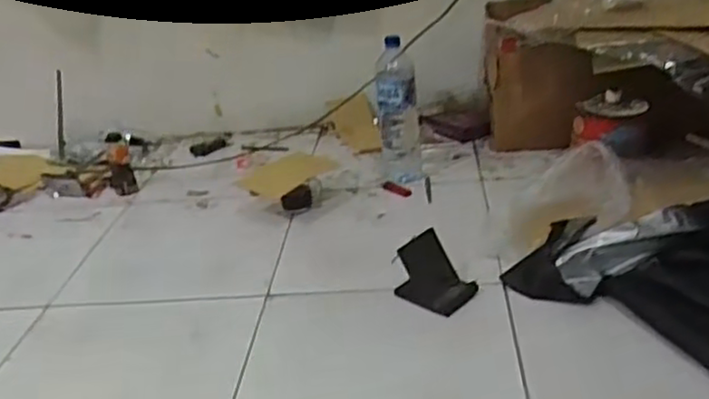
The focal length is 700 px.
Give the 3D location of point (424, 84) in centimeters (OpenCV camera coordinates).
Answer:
(20.2, -33.0, 201.1)

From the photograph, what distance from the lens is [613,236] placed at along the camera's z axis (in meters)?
1.152

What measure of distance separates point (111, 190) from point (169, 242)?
1.280 feet

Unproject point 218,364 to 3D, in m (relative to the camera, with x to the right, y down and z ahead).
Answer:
(-0.220, 0.265, 1.126)

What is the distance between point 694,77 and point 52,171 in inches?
59.11

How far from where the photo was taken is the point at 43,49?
195.2 cm

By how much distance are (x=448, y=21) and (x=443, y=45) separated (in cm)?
8.0

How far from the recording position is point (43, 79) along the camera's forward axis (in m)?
1.988

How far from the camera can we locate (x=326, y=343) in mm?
1147

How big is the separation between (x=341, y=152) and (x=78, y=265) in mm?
670

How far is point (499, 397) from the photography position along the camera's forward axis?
1.016 m

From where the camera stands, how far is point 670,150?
1.513 meters

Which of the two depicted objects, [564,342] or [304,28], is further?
[304,28]

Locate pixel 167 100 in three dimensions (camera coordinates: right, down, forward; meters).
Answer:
(-0.529, -0.281, 1.975)

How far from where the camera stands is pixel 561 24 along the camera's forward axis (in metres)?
1.414

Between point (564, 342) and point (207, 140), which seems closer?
point (564, 342)

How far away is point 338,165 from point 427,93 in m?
0.504

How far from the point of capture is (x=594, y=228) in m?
1.230

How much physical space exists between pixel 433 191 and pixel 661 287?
1.898ft

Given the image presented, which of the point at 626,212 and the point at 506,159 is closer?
the point at 626,212

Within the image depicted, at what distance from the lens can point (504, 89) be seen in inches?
63.04

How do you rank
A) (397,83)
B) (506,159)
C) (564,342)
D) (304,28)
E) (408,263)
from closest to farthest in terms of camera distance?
1. (564,342)
2. (408,263)
3. (397,83)
4. (506,159)
5. (304,28)

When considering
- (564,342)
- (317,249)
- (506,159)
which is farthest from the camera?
(506,159)
